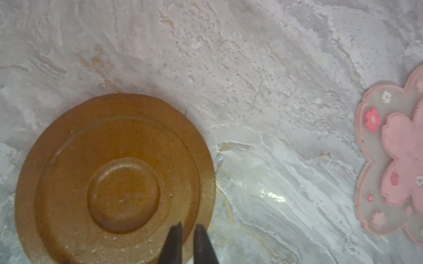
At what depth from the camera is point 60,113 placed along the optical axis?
120 millimetres

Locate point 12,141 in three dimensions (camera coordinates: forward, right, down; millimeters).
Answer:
(113, -108, 5)

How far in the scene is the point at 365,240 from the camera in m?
0.213

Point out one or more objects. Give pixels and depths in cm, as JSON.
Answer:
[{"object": "brown coaster", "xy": [114, 195], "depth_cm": 13.1}]

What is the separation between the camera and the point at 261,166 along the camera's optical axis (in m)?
0.171

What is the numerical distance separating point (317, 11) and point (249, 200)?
143 millimetres

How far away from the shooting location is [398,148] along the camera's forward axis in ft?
0.714

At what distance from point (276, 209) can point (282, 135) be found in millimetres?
51

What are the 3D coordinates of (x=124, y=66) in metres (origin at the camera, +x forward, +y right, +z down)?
(0.129, -0.053, -0.037)

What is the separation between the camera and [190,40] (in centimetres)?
14.3

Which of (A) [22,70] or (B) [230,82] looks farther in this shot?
(B) [230,82]

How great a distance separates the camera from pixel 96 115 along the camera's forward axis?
4.63 inches

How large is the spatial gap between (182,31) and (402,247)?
260mm

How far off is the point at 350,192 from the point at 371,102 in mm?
72

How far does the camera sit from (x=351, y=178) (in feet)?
0.667

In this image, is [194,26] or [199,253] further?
[194,26]

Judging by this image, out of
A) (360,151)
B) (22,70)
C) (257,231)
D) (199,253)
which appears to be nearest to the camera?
(199,253)

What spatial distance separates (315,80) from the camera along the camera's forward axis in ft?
0.594
